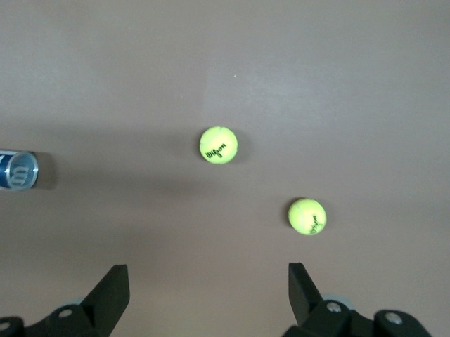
Give me the direct distance from the can near (19, 168) to the yellow-green tennis ball near (218, 140). [mm] Answer in JSON.
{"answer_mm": 367}
Set the gripper width for the yellow-green tennis ball near (218, 140): how wide is it (mm)? Answer in JSON.
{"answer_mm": 68}
How far away does the can sit from the point where this was shot (mm)? Answer in JSON.
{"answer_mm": 491}
The yellow-green tennis ball near (218, 140) is how far from the camera (mm)? Answer in JSON.
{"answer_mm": 481}
